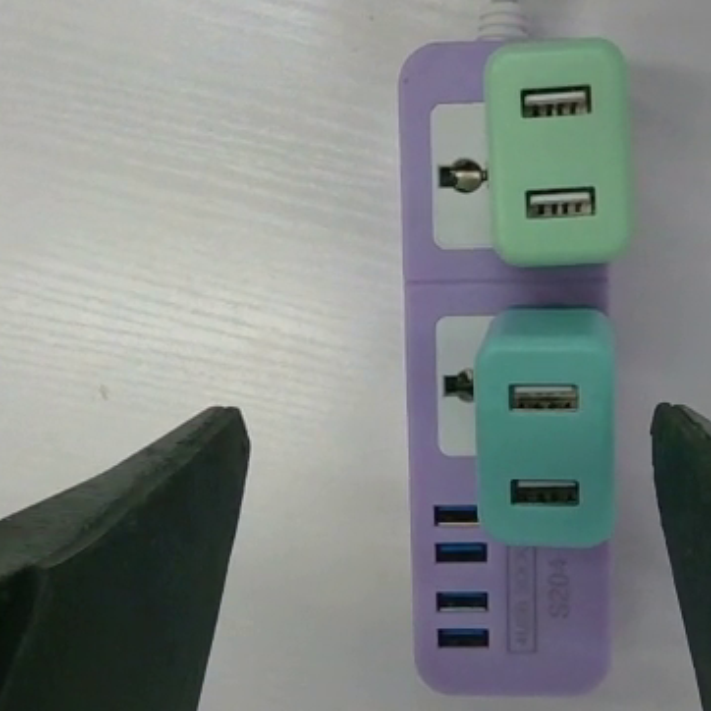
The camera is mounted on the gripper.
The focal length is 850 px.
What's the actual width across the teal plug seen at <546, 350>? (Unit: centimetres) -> About 2.5 cm.
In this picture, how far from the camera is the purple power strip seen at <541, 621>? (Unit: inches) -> About 8.1 in.
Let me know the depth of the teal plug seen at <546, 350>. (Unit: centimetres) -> About 15.2 cm.
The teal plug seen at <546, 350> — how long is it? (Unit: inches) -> About 1.8 in.
